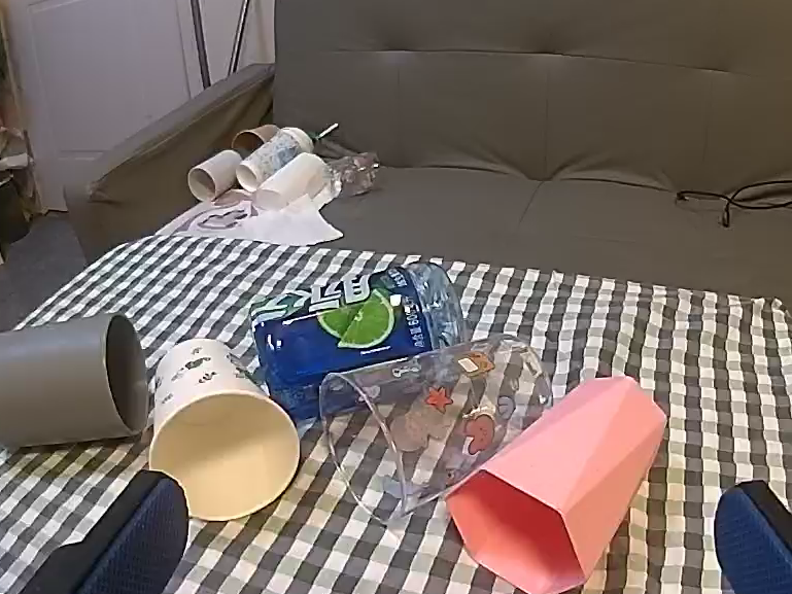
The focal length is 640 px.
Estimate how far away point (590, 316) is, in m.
0.409
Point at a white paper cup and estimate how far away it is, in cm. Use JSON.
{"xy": [222, 439], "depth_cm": 28.4}
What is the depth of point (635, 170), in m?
1.108
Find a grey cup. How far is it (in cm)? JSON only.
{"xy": [62, 383], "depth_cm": 29.0}
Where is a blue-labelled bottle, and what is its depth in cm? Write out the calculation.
Position in the image: (388, 313)
Endpoints: (263, 372), (448, 280)
Apparent size = √((448 - 263)² + (372 - 280)²) = 207 px
Real size ≈ 11.1 cm
Depth = focal length × real size / apparent size = 640 × 11.1 / 207 = 34.3 cm
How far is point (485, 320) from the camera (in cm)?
42.1
